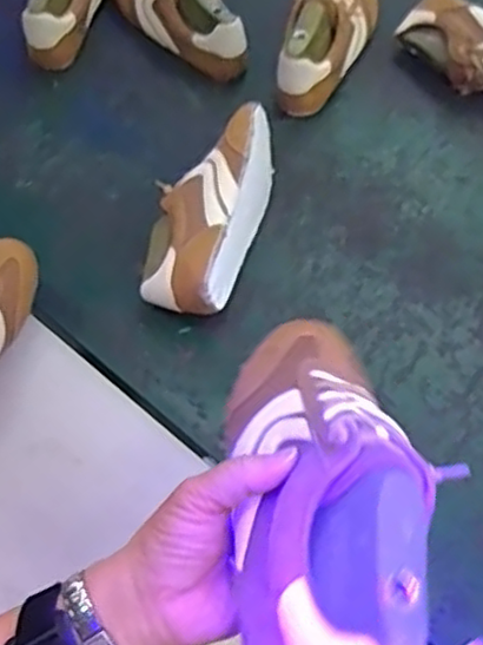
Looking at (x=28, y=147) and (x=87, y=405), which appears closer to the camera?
(x=87, y=405)

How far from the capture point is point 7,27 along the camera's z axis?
105.9 centimetres

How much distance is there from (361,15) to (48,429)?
0.647 m

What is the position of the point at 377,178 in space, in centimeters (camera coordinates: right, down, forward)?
(16.1, -17.0, 89.5)

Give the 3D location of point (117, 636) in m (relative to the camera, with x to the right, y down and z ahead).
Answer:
(-0.060, 0.151, 0.360)

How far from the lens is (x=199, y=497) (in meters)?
0.366

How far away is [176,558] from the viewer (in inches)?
14.32

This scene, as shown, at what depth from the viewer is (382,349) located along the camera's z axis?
762 mm

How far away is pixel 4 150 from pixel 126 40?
0.241 meters

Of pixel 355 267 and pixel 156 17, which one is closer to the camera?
pixel 355 267

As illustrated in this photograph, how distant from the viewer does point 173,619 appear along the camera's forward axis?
36.3 centimetres

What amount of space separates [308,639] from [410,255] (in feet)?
1.921

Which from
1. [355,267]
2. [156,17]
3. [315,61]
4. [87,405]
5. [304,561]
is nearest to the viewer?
[304,561]

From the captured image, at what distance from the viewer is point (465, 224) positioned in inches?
33.26

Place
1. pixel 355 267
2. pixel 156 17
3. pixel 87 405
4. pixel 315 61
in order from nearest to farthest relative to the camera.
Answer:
pixel 87 405
pixel 355 267
pixel 315 61
pixel 156 17

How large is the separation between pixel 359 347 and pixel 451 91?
16.15 inches

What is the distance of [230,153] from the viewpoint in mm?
804

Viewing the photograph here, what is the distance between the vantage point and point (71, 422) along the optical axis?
0.713 m

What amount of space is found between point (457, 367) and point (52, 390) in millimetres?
397

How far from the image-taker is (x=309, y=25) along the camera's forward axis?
0.911 m

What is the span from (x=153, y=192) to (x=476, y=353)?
0.402m

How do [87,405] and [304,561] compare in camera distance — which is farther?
[87,405]

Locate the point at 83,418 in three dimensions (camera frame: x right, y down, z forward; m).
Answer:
(-0.148, 0.090, 0.716)
